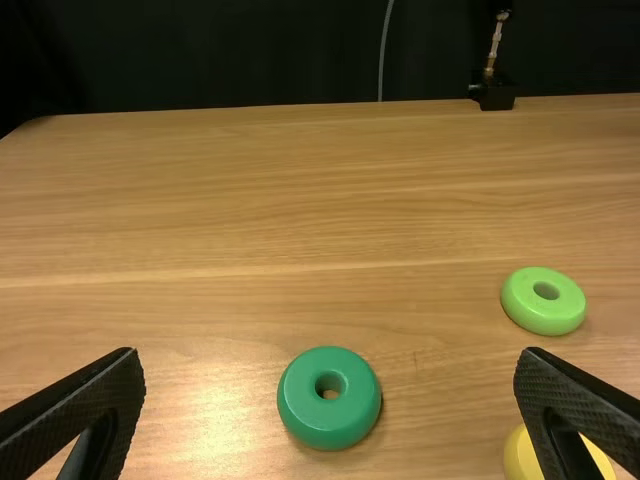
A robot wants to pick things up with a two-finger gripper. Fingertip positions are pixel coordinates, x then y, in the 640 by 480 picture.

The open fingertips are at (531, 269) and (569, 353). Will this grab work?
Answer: Yes

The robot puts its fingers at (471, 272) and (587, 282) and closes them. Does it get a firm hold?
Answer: No

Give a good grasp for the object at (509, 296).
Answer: [[486, 283], [596, 333]]

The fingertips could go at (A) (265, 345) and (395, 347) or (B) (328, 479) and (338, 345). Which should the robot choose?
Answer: B

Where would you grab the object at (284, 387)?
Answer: [[260, 405], [396, 401]]

